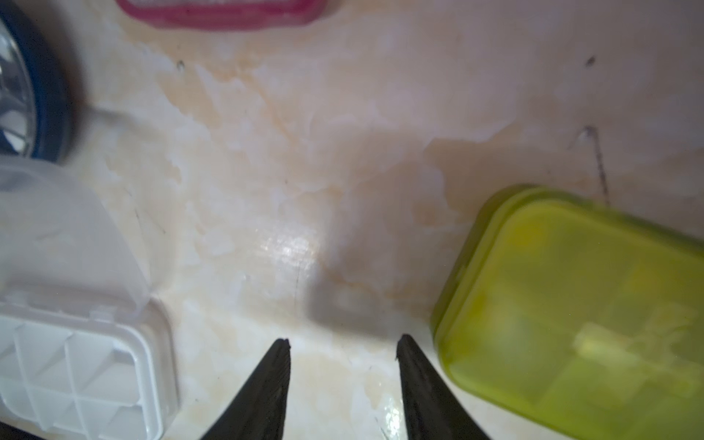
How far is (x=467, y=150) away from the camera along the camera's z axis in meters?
0.087

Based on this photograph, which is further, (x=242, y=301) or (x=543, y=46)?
(x=242, y=301)

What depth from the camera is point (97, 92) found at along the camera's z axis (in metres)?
0.101

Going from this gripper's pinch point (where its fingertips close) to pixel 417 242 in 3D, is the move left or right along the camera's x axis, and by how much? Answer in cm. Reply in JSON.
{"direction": "right", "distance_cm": 2.8}

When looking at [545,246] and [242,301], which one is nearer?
[545,246]

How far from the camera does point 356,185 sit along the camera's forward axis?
0.312 ft

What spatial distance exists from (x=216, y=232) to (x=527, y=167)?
0.406 feet

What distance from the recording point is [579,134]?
81 millimetres

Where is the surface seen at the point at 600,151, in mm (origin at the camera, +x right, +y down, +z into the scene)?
(84, -20, 81)

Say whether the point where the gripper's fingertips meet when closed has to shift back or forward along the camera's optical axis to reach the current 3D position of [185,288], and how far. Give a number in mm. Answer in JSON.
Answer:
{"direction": "forward", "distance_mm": 22}

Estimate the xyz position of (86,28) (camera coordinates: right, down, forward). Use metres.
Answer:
(-0.100, -0.068, 0.095)

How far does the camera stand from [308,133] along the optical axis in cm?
9.3

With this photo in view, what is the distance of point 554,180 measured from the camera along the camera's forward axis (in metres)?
0.085

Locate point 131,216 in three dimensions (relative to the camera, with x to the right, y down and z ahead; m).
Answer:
(-0.097, 0.001, 0.112)

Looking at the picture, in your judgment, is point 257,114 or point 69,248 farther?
point 69,248

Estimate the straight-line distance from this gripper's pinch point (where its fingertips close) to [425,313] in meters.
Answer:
0.036

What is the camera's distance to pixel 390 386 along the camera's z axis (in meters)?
0.113

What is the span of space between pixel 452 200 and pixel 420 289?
0.118ft

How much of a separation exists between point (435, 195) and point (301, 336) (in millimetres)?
83

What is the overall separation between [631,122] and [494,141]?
41 millimetres

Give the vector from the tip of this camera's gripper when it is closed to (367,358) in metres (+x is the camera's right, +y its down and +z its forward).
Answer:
(0.009, 0.010, 0.017)

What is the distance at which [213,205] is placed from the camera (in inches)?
4.14

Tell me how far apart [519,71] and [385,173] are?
5.2cm

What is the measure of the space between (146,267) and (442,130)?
142 mm

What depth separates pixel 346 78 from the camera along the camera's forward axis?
8.7cm
